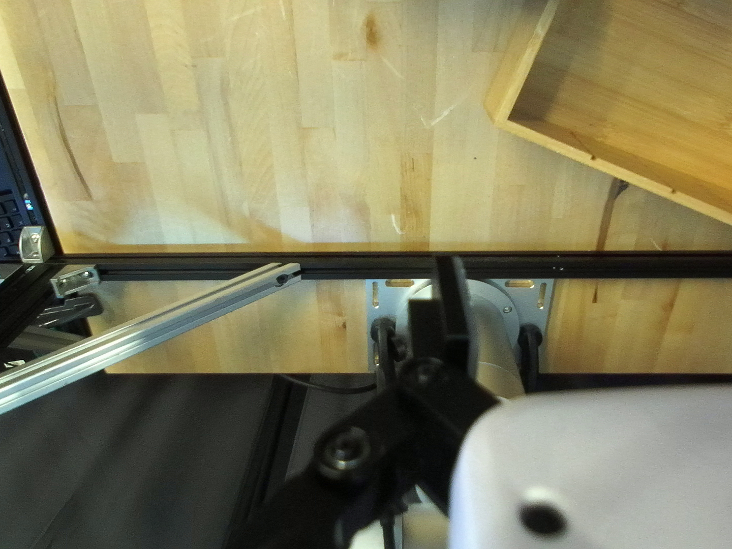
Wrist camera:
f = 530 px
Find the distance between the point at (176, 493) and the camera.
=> Depth: 92.6 cm.
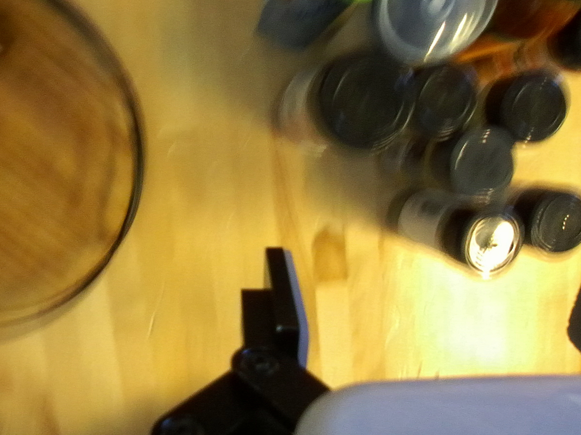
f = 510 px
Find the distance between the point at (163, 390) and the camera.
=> Depth: 41.6 cm.
